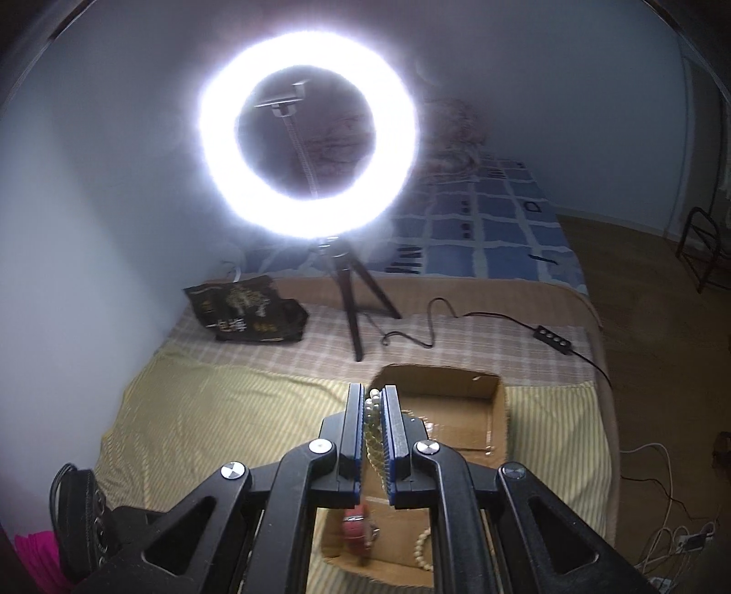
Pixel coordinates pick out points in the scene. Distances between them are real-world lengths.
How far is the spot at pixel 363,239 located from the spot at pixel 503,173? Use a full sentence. The segment joining the spot at pixel 363,239 and the spot at pixel 503,173 has a length of 30.2 inches.
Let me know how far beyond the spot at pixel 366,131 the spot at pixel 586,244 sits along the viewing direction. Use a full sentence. From the viewpoint, the spot at pixel 586,244 is farther than the spot at pixel 366,131 by approximately 6.3 inches.
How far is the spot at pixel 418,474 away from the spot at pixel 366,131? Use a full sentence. The distance separating the spot at pixel 418,474 and the spot at pixel 366,131 is roughly 44.1 inches.
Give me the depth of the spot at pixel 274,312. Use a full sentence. Seen from the camera, the spot at pixel 274,312 lies at a depth of 19.0 inches.
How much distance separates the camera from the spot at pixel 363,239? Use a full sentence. The image puts the spot at pixel 363,239 at a depth of 30.7 inches.
